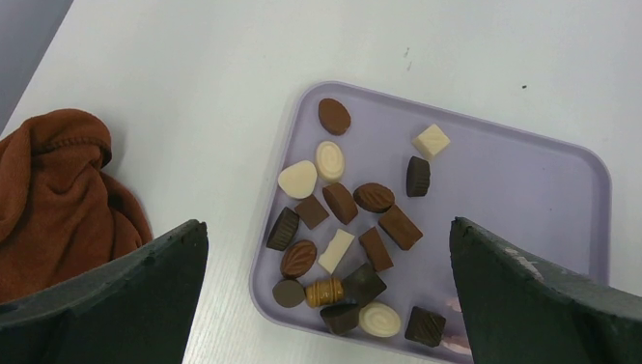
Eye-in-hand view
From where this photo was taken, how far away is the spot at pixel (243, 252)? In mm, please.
About 351 mm.
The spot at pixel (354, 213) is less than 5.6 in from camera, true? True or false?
false
